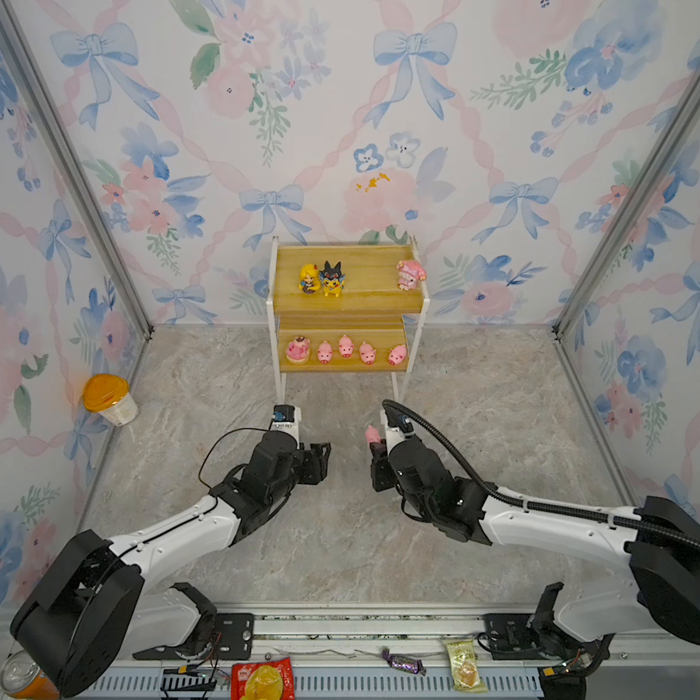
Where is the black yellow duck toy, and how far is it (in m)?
(332, 279), 0.779 m
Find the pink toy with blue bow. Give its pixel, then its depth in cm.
(410, 272), 78.8 cm
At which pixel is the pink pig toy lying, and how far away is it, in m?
(367, 354), 0.930 m
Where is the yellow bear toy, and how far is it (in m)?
(310, 279), 0.802 m
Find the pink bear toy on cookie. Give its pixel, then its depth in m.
(298, 350), 0.927 m
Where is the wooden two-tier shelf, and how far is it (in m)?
(354, 308), 0.803 m
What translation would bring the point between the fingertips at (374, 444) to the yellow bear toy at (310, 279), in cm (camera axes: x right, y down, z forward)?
-12.3, -31.2, -4.5
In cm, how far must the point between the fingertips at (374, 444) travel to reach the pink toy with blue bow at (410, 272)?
33.1
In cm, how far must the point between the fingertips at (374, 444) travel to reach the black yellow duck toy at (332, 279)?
32.5
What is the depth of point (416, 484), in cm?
63.8
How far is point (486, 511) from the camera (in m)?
0.58
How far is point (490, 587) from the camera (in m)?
0.81
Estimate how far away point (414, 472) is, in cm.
62.7
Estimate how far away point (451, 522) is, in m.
0.61
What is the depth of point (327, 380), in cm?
111.7
